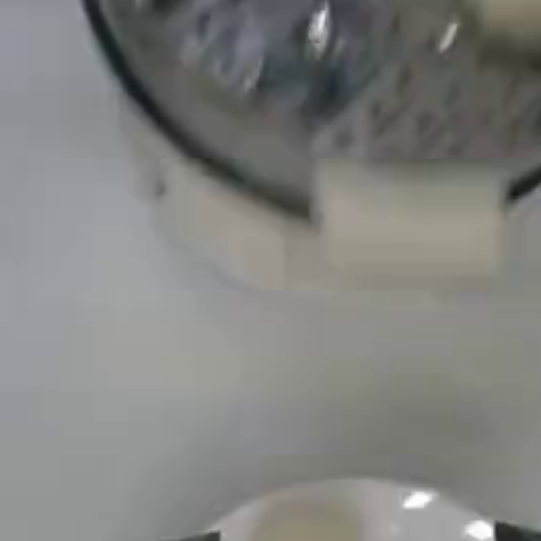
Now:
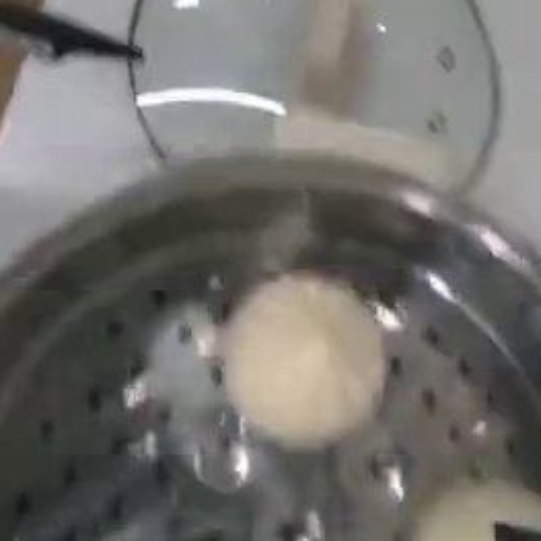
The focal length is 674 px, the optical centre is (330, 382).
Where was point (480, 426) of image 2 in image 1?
out of view
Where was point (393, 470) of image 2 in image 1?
out of view
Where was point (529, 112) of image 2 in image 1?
out of view
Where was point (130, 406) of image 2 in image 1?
out of view
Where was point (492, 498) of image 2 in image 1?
out of view
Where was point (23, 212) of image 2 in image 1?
out of view
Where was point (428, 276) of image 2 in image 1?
out of view
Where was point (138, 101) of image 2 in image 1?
out of view
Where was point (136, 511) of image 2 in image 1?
out of view
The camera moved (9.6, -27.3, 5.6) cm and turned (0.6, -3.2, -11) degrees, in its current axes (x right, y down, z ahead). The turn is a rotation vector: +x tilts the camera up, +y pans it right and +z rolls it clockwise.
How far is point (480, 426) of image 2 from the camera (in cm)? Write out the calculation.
In image 1: out of view, so can't triangulate
Depth by eye ≈ 32.7 cm
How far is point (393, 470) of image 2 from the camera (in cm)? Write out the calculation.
In image 1: out of view, so can't triangulate
Depth by eye ≈ 31.8 cm
